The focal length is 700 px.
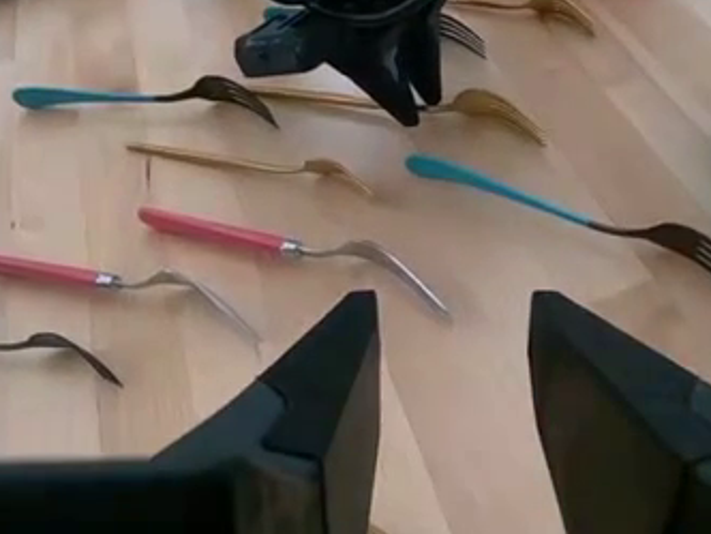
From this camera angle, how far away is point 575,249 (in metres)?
0.36

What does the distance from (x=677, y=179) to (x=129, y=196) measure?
32.7cm

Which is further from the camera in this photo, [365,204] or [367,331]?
[365,204]

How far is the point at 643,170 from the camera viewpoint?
0.39m

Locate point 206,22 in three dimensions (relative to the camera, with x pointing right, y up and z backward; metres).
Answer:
(-0.116, 0.191, -0.537)

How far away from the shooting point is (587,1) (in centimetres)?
48.0

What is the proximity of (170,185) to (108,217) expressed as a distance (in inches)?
1.64

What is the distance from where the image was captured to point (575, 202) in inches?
14.98

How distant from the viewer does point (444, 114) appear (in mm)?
436

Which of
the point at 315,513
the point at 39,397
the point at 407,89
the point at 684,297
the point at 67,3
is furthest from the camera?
the point at 67,3

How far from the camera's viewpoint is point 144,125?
1.565 ft

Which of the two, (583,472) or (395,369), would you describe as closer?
(583,472)

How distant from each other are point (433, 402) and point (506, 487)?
0.164ft

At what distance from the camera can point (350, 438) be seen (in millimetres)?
72

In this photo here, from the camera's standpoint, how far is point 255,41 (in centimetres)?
34.2

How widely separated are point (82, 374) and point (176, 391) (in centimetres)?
5.5

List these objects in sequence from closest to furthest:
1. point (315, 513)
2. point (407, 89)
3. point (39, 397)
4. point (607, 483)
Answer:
point (315, 513) < point (607, 483) < point (39, 397) < point (407, 89)

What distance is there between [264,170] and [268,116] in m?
0.04

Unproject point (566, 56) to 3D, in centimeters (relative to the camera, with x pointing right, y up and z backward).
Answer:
(14.1, 14.0, -44.9)

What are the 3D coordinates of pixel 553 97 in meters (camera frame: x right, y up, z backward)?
(0.126, 0.107, -0.430)

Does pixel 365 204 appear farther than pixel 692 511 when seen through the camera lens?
Yes

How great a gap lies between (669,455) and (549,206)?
323mm

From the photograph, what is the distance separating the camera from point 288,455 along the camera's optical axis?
0.201ft
